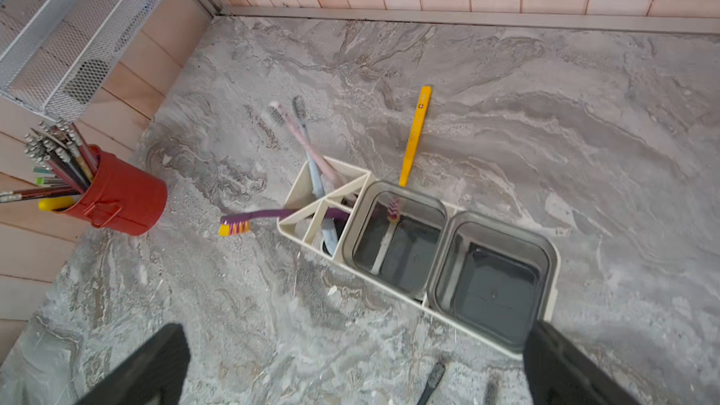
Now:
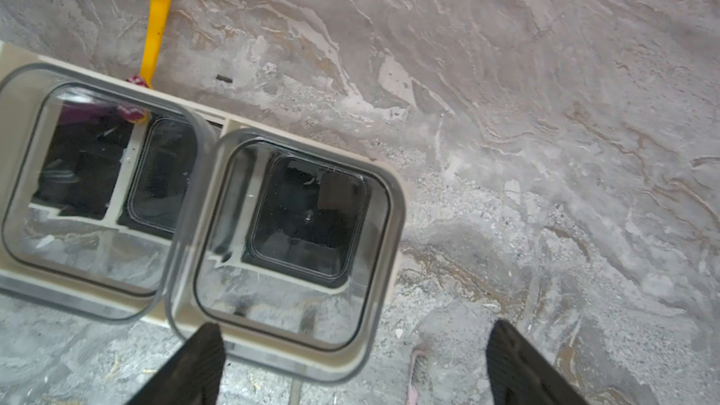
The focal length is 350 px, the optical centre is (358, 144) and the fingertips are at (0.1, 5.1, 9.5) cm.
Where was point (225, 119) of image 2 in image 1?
[454, 208]
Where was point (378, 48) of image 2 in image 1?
[543, 187]
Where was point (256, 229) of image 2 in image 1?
[457, 299]
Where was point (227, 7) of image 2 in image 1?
[442, 162]
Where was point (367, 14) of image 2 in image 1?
[534, 166]
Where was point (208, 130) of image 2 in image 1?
[447, 210]
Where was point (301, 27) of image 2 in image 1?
[488, 174]
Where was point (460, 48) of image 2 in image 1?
[612, 188]
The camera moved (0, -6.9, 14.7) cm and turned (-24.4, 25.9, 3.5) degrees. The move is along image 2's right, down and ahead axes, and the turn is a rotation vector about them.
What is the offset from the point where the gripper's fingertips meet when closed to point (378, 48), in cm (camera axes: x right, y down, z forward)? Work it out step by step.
In image 1: (543, 187)
Lens distortion: small, but non-square pixels can throw off triangulation
Depth ≈ 25.1 cm
Right of the camera ≈ 1.5 cm
Down from the camera ≈ -6.4 cm
Offset = (right, down, depth) - fingertips = (1.5, -6.4, 25.1) - (0.1, 5.1, 9.5) = (1.4, -11.5, 15.6) cm
If I closed now, would that point be between the fingertips? no
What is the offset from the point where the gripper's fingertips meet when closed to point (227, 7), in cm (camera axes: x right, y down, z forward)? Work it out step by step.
In image 1: (442, 162)
Lens distortion: small
With the camera's turn undone = (442, 162) rotated by (24.4, -25.9, -3.5) degrees = (275, 3)
Disparity in x = 275 - 227 = 48 px
Pixels from centre = 275 - 358 = -83 px
Depth = (focal length * move right - pixels from centre * move ahead) / disparity = (350 * 0 - (-83) * 14.7) / 48 = (0 - (-1220.1)) / 48 = 1220.1 / 48 = 25.4 cm
Right of the camera ≈ -9.5 cm
Down from the camera ≈ -9.2 cm
Offset = (right, down, depth) - fingertips = (-9.5, -9.2, 25.4) - (0.1, 5.1, 9.5) = (-9.6, -14.3, 15.9) cm
If I closed now, would that point be between the fingertips? no
